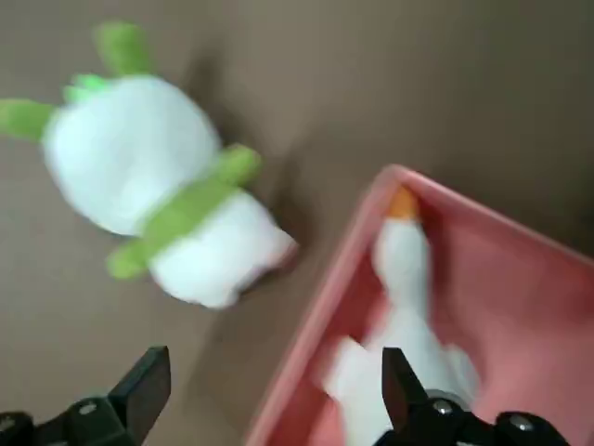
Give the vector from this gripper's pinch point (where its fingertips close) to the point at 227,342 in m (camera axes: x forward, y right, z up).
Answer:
(0.221, -0.065, -0.069)

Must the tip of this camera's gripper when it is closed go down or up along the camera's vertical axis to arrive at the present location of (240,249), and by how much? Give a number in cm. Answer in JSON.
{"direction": "up", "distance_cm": 3.4}

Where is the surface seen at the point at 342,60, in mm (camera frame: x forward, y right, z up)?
(360, 44, 164)

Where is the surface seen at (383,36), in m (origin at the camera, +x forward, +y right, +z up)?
(0.358, 0.086, 0.189)

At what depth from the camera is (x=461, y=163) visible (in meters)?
0.37

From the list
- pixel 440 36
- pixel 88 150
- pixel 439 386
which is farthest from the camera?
pixel 440 36

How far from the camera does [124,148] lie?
0.900 feet

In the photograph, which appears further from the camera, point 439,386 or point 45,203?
point 45,203

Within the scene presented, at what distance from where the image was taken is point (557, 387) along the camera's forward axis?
0.33 metres

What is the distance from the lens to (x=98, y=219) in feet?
0.97

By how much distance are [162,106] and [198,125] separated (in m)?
0.03

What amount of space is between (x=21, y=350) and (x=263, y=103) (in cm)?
36.0

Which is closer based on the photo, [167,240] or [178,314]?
[167,240]

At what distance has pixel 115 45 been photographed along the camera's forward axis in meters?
0.29

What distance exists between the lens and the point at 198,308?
37.4 centimetres

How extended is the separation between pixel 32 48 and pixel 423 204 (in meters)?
0.41

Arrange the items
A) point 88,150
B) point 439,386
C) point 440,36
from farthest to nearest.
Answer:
1. point 440,36
2. point 88,150
3. point 439,386

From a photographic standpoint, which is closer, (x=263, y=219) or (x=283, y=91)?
(x=263, y=219)

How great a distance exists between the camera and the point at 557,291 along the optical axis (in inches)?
14.37

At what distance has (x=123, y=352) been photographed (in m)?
0.38

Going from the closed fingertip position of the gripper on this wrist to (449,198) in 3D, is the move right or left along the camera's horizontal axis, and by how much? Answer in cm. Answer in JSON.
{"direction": "right", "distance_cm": 12.0}

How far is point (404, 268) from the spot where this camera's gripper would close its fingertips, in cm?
15.1

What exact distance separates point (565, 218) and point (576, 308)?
92 mm

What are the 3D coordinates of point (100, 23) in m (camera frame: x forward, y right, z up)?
(0.355, -0.197, 0.200)

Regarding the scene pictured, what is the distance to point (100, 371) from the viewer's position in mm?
377

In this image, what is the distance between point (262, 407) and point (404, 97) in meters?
0.35

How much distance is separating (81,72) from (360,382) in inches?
15.44
